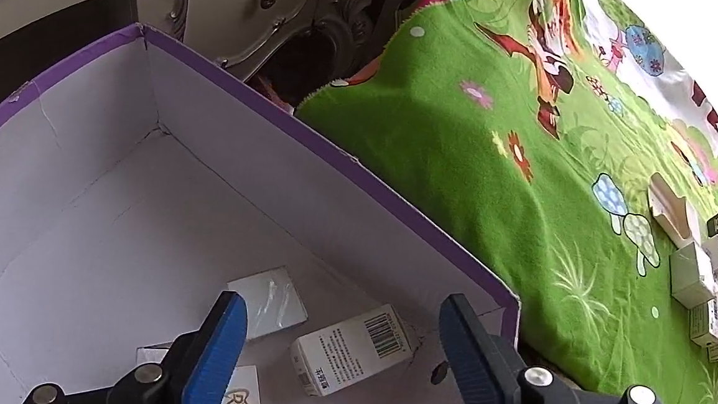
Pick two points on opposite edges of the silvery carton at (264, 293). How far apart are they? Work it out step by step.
Physical size: about 3.9 cm
Edges: (257, 273), (278, 331)
Size in pixels = sqrt((278 - 257)^2 + (331 - 273)^2) = 62 px
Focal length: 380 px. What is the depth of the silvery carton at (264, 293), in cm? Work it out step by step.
Distance = focal length * physical size / size in pixels = 380 * 3.9 / 62 = 23.9 cm
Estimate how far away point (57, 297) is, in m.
0.217
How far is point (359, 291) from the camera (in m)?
0.275
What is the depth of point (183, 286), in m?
0.250
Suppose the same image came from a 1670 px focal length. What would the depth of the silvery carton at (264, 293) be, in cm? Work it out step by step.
Distance = focal length * physical size / size in pixels = 1670 * 3.9 / 62 = 105.0 cm
